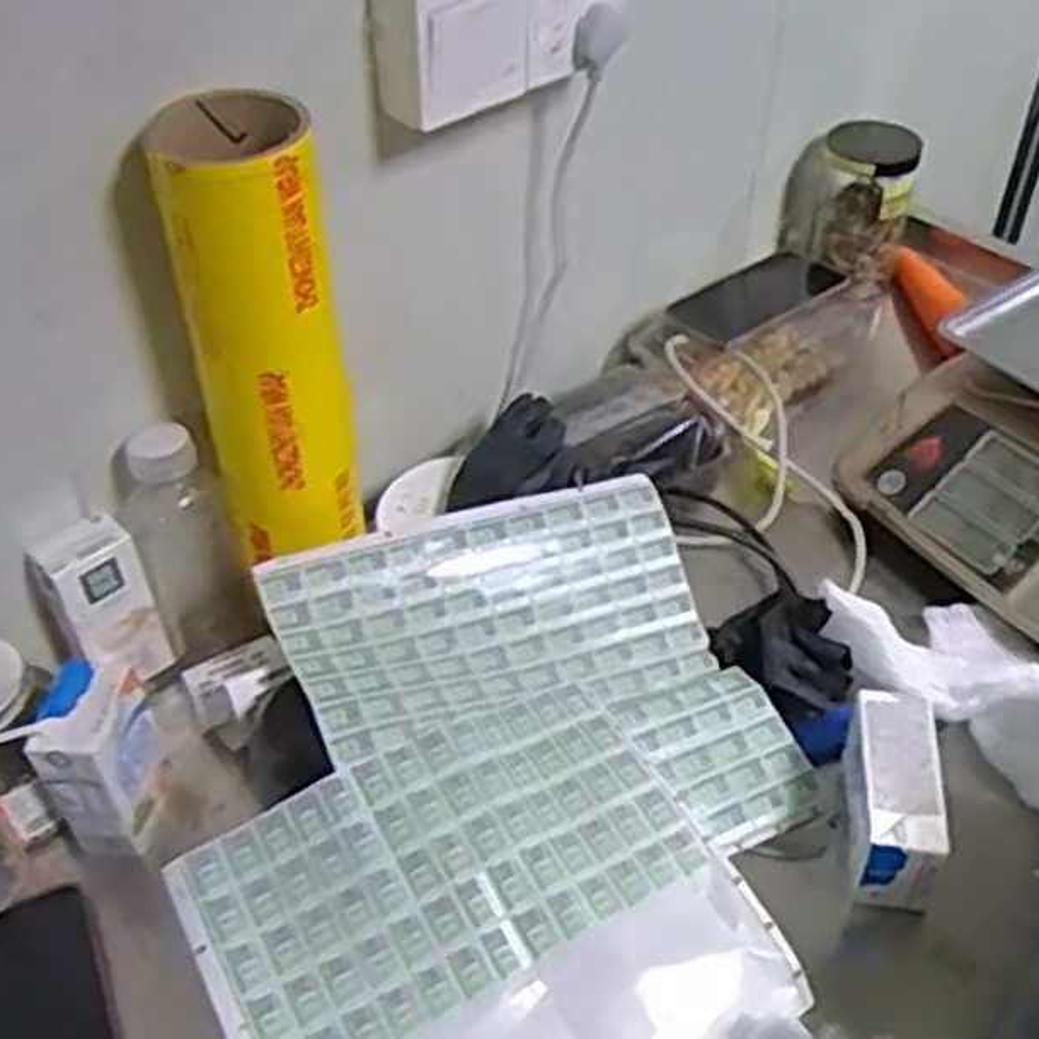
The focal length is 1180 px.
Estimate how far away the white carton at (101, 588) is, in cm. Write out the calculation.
Edge pixels: (69, 525), (147, 681)
Real span ≈ 11.5 cm
Span in pixels = √((147 − 69)² + (681 − 525)²) = 174 px
Distance from the camera = focal length × real span / span in pixels = 1180 × 11.5 / 174 = 78.0 cm
